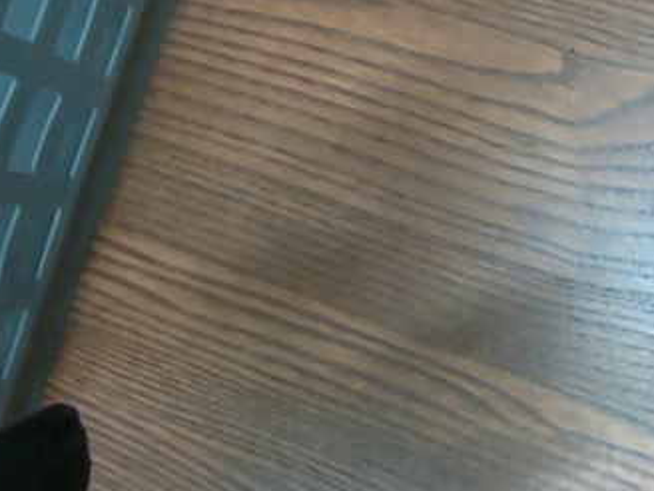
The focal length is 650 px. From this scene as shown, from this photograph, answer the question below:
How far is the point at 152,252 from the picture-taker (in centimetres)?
27.6

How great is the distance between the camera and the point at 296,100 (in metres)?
0.262

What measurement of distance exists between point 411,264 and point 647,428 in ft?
0.350

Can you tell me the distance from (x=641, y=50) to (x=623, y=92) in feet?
0.058

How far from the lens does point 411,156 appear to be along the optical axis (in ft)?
0.821

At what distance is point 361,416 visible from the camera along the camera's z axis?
0.254 meters

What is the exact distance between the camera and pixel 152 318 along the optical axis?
0.275m

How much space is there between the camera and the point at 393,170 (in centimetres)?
25.2

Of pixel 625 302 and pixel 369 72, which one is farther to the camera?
pixel 369 72

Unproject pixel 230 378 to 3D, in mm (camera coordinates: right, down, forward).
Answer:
(-37, 52, 267)

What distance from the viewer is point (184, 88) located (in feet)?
0.897

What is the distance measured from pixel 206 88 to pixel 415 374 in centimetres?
14.2

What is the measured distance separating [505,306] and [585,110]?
0.081 m

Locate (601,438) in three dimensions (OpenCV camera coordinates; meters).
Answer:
(0.102, 0.072, 0.232)

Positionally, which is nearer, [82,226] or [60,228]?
[60,228]

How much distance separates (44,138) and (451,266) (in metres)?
0.145

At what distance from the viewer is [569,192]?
236 millimetres

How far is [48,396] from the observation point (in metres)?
0.286

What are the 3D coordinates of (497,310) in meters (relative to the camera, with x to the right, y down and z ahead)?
(0.065, 0.025, 0.242)

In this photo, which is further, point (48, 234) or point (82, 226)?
point (82, 226)

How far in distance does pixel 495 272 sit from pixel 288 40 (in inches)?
4.90
